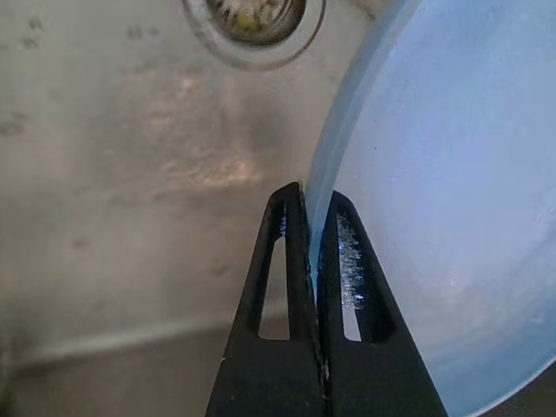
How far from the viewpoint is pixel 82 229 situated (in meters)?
0.353

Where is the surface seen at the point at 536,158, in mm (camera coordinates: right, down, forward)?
(100, -20, 184)

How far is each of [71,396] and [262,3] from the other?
0.342 m

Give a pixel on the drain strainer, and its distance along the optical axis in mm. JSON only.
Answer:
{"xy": [254, 1], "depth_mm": 378}

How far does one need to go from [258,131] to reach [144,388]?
0.226 metres

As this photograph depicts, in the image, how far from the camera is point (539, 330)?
210 millimetres

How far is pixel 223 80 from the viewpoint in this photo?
0.378 metres

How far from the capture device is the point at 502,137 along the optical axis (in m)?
0.170

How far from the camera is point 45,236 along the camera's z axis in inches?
13.54

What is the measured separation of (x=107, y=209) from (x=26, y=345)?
0.408 ft

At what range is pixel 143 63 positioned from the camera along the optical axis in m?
0.352

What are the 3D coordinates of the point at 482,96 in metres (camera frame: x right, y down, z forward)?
(0.067, -0.037, 0.156)

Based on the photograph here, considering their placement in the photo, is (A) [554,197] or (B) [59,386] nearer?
(A) [554,197]

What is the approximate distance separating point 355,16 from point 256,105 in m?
0.120

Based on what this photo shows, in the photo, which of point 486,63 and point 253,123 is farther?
point 253,123

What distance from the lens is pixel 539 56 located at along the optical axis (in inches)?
6.23

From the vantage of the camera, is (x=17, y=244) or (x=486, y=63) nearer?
(x=486, y=63)

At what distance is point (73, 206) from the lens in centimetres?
34.9
